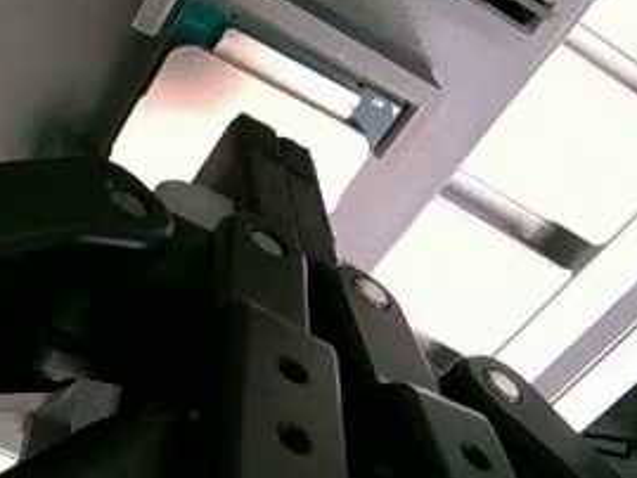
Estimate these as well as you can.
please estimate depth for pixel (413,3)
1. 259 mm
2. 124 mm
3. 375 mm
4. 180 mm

4

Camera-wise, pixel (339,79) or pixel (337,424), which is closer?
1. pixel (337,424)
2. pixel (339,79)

1

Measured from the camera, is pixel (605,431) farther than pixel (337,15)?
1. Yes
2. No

1

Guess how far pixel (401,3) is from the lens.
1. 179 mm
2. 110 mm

1

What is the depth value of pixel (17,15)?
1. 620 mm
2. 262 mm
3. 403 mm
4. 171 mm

4

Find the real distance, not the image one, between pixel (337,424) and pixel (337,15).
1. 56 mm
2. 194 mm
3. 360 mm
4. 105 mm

4

